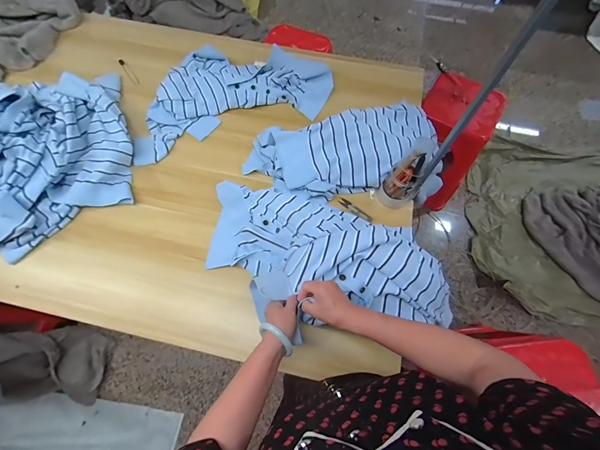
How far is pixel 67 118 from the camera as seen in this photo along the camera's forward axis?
734 mm

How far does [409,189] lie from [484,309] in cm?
104.9

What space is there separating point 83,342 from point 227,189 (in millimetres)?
1121

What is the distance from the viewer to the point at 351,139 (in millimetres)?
745

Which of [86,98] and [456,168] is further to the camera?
[456,168]

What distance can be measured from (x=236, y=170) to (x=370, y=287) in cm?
49.0

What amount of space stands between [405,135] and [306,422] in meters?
0.709

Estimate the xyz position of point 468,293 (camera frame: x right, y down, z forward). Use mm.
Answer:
(833, 342, 1403)

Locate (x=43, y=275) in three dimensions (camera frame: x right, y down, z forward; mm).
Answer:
(-624, 123, 689)

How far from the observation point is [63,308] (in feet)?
2.128

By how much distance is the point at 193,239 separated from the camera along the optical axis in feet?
2.416

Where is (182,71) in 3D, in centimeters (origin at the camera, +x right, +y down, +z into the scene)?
(-37.3, -48.6, 89.7)

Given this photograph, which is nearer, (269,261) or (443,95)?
(269,261)

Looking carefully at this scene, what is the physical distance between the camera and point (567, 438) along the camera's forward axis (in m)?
0.198

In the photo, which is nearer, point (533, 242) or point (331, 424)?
point (331, 424)

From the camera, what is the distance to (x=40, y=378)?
1147 mm

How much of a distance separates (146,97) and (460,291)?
5.157 feet

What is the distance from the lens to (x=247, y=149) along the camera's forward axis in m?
0.830

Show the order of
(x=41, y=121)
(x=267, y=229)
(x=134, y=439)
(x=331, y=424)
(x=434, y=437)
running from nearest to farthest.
(x=434, y=437)
(x=331, y=424)
(x=267, y=229)
(x=41, y=121)
(x=134, y=439)

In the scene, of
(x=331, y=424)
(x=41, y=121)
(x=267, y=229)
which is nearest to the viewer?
(x=331, y=424)

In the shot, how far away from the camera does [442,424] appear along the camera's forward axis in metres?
0.227

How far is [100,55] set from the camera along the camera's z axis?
981mm

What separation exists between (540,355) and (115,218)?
126.6cm
